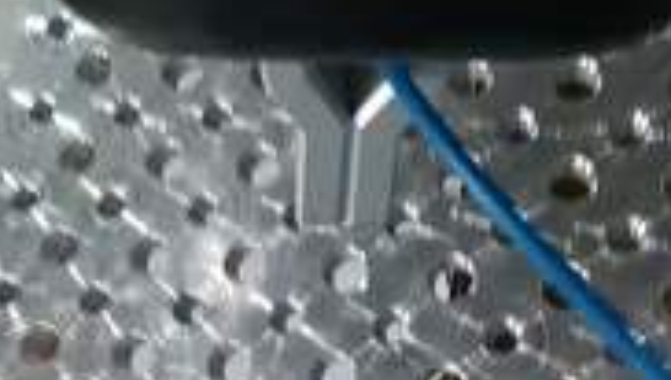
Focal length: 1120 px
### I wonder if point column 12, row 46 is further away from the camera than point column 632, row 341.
Yep.

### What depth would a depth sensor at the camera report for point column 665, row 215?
8.1 inches.

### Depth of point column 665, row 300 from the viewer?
7.9 inches.

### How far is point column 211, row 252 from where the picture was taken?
8.7 inches.

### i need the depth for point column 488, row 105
8.6 inches.

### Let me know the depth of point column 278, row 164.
8.8 inches.

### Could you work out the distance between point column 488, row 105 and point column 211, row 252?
2.4 inches.

